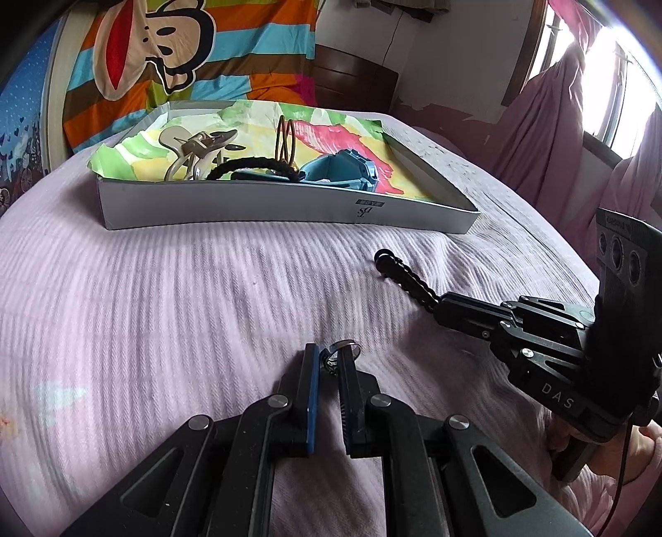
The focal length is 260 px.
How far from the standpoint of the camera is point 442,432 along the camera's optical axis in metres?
0.066

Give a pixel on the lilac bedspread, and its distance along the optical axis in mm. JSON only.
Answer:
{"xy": [166, 297], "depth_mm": 97}

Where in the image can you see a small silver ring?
[331, 361]

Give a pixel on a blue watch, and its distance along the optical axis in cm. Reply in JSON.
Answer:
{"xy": [344, 169], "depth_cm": 18.6}

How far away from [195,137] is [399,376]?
18.4 cm

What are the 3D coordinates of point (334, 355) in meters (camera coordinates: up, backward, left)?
(-0.031, -0.112, -0.003)

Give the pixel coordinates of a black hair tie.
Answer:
(248, 163)

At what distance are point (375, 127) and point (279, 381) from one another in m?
0.419

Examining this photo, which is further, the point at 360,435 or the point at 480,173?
the point at 480,173

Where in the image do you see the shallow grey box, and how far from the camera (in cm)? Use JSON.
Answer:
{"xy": [290, 210], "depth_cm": 15.6}

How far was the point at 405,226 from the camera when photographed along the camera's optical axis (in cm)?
20.8

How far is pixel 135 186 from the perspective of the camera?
0.101 metres

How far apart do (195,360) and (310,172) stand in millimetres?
159

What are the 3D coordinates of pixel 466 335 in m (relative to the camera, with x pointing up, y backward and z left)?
(-0.032, -0.150, -0.093)

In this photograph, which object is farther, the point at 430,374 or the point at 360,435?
the point at 430,374

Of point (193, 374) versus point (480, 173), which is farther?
point (480, 173)

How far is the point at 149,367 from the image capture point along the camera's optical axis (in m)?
0.073

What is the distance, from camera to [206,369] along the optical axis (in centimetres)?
8.3

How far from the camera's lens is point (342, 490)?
7.0 centimetres

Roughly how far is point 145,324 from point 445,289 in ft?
0.591

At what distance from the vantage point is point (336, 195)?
0.517 feet

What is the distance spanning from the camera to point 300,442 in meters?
0.065
